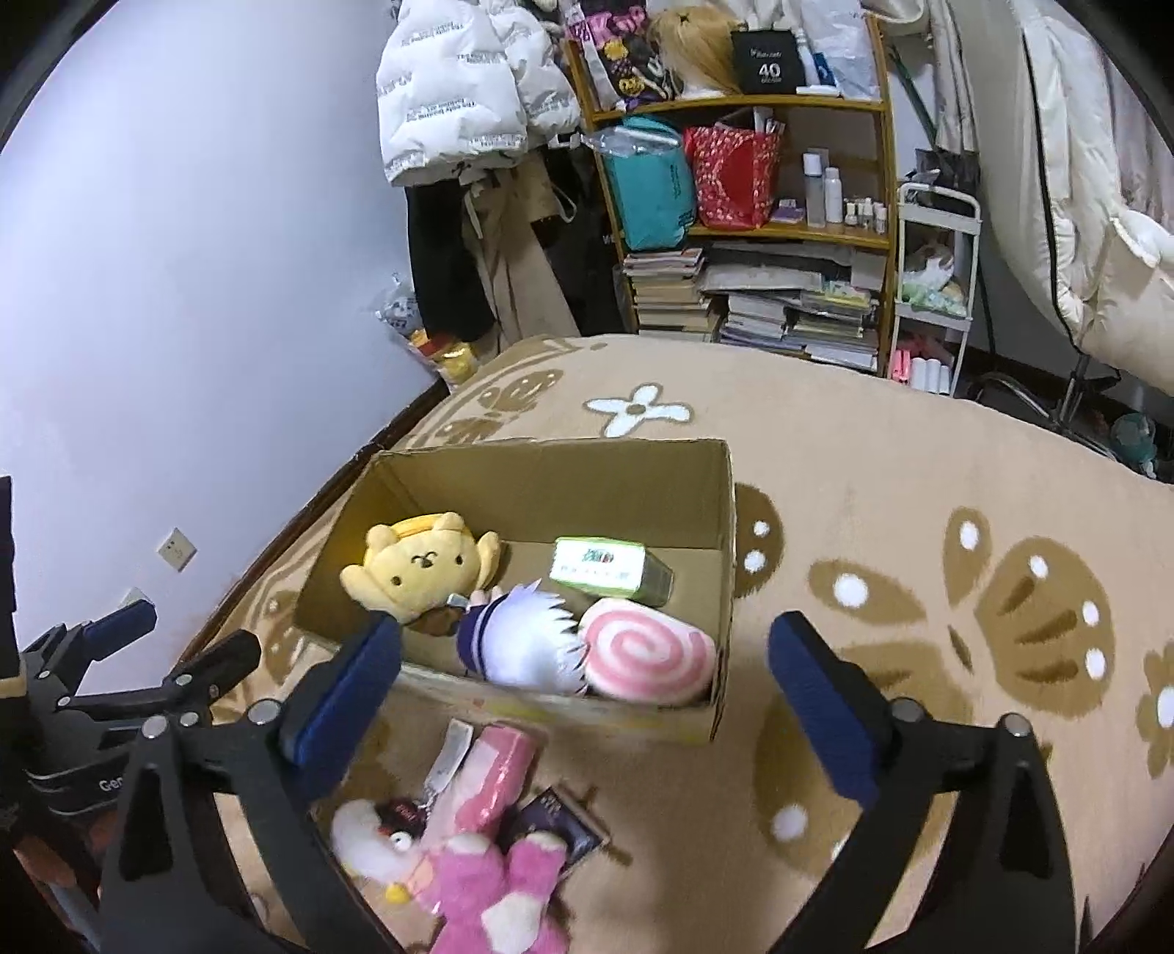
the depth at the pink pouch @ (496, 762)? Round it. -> 22 centimeters.
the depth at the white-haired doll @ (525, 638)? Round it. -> 23 centimeters.
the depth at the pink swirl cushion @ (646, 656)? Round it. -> 22 centimeters.
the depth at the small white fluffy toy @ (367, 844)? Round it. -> 18 centimeters.
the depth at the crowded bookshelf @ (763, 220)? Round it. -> 86 centimeters.
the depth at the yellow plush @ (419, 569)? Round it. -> 28 centimeters.
